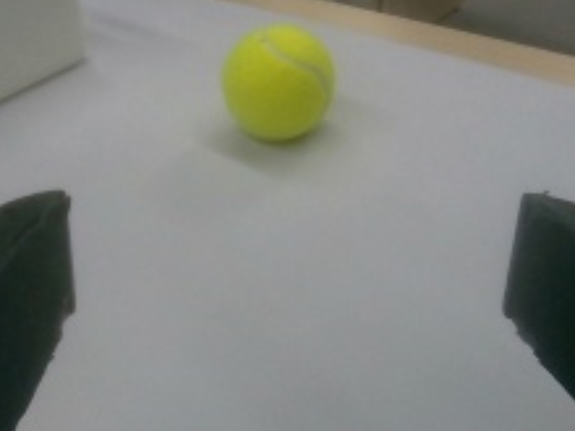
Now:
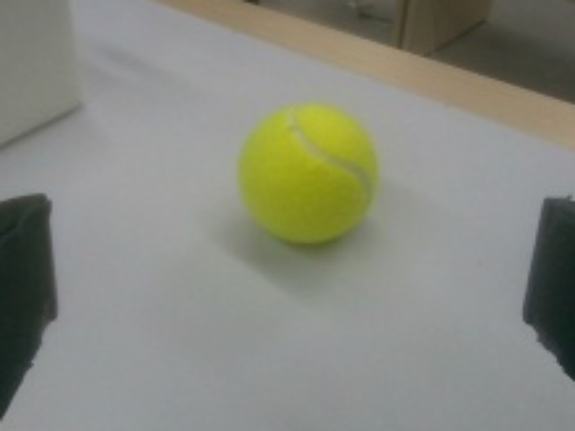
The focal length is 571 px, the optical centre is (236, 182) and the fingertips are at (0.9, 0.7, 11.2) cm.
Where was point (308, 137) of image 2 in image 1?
[276, 46]
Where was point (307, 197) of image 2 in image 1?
[276, 92]
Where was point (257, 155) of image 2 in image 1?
[235, 65]
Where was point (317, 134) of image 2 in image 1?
[283, 44]
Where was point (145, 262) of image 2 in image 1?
[147, 163]
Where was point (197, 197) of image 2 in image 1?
[188, 117]
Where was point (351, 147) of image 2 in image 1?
[310, 53]
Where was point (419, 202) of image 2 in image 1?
[374, 111]
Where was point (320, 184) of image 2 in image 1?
[286, 81]
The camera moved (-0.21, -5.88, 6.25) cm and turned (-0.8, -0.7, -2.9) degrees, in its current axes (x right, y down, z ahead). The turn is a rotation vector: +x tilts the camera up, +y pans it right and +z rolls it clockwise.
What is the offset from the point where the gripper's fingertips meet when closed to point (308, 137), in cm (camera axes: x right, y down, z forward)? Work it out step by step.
In image 1: (276, 46)
Lens distortion: small
Without the rotation = (276, 46) rotated by (0.8, 0.7, 2.9) degrees = (290, 40)
Shift in y = 40 − 137 = -97 px
Pixels from centre = 40 − 182 = -142 px
Depth = (focal length × move down − pixels from centre × move ahead) / shift = (571 × (-5.88) − (-142) × 6.25) / (-97) = (-3357.48 − (-887.5)) / (-97) = -2469.98 / (-97) = 25.5 cm
Right of the camera = (x − centre x) × depth / focal length = (308 − 236) × 25.5 / 571 = 3.2 cm
Down from the camera = (y − centre y) × depth / focal length = (137 − 182) × 25.5 / 571 = -2.0 cm
Offset = (right, down, depth) − fingertips = (3.2, -2.0, 25.5) − (0.9, 0.7, 11.2) = (2.3, -2.7, 14.3) cm
Between the fingers? no
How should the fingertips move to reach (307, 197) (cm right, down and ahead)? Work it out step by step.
In image 1: (276, 92)
Lens distortion: small
Without the rotation = (276, 92) rotated by (0.8, 0.7, 2.9) degrees = (288, 86)
Shift in y = 86 − 197 = -111 px
Pixels from centre = 86 − 182 = -96 px
Depth = (focal length × move down − pixels from centre × move ahead) / shift = (571 × (-5.88) − (-96) × 6.25) / (-111) = (-3357.48 − (-600)) / (-111) = -2757.48 / (-111) = 24.8 cm
Right of the camera = (x − centre x) × depth / focal length = (307 − 236) × 24.8 / 571 = 3.1 cm
Down from the camera = (y − centre y) × depth / focal length = (197 − 182) × 24.8 / 571 = 0.7 cm
Offset = (right, down, depth) − fingertips = (3.1, 0.7, 24.8) − (0.9, 0.7, 11.2) = (2.2, 0.0, 13.6) cm
Between the fingers? no
